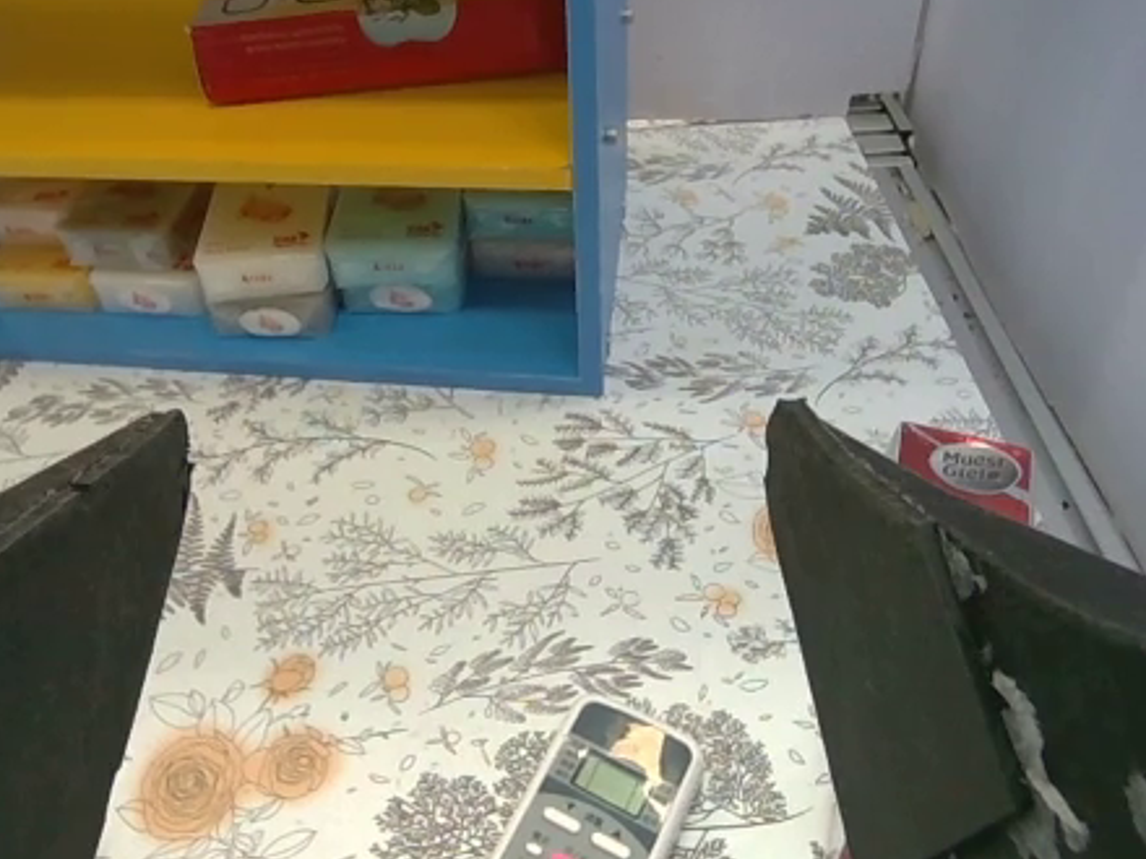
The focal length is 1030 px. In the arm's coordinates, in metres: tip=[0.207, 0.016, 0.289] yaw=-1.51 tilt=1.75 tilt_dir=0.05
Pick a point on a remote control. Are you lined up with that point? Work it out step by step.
Remote control: pixel (584, 849)
Where the gripper would land if lowered vertically: below the image
Error right in the image ≈ 0.012 m
Error up in the image ≈ 0.048 m
Image right, in the arm's axes = (cos(yaw), sin(yaw)) = (cos(-1.51), sin(-1.51)) = (0.061, -0.998)
Image up, in the arm's axes = (-sin(yaw), cos(yaw)) = (0.998, 0.061)
Move = error right × image right + error up × image up = 0.012 × (0.061, -0.998) + 0.048 × (0.998, 0.061) = (0.049, -0.009) m
Goal = tip + move = (0.207, 0.016) + (0.049, -0.009) = (0.256, 0.007) m
Length of the move = √(0.049² + (-0.009)²) = 0.050 m
Lined up (within 0.02 m)? 0.050 ≥ 0.02, so no
